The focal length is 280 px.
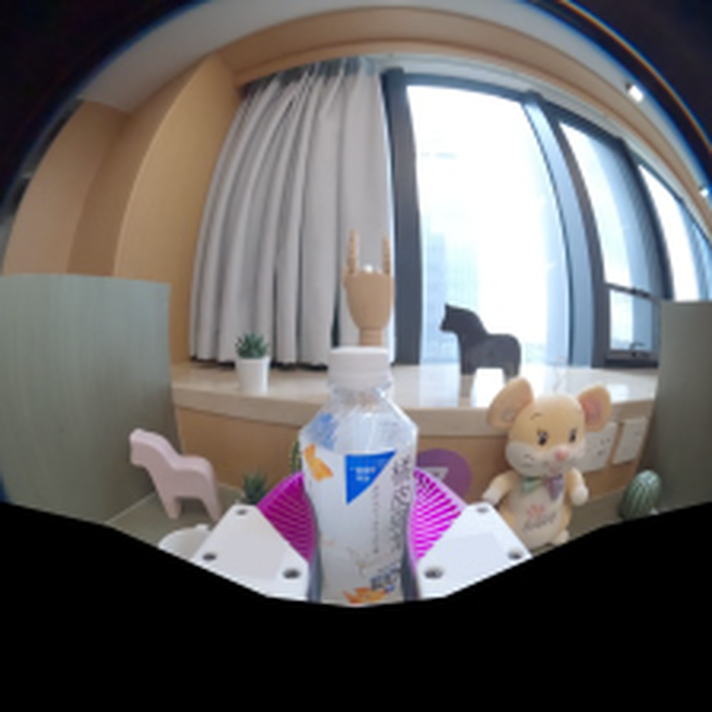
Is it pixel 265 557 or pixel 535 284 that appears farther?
pixel 535 284

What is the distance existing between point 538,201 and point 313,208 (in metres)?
0.96

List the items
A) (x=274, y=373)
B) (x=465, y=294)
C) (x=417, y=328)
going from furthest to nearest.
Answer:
1. (x=465, y=294)
2. (x=417, y=328)
3. (x=274, y=373)

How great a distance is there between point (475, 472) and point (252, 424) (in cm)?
36.8

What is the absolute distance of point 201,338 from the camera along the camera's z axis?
2.241ft

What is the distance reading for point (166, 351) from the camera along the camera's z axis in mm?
450

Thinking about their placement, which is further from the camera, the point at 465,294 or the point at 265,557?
the point at 465,294

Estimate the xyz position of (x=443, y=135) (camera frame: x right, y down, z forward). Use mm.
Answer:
(376, -954, 870)

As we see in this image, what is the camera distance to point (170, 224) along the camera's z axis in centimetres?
65.5

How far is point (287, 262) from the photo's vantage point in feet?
2.21

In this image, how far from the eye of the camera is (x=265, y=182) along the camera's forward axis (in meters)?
0.69

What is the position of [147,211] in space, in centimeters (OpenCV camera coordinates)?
(-61.7, -42.4, 55.0)

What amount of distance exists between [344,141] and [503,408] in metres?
0.85

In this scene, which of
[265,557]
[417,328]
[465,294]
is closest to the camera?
[265,557]

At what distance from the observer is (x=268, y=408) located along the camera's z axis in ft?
1.39

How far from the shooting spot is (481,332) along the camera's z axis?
41.4cm

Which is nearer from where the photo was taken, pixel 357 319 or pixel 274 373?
pixel 357 319

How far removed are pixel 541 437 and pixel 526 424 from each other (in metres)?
0.03

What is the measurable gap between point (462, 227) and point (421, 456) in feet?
2.86

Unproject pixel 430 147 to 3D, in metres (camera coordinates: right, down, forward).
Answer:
(0.308, -0.862, 0.884)

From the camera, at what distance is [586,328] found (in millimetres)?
786

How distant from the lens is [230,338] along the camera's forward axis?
0.66 m

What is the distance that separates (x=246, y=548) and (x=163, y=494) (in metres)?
0.41
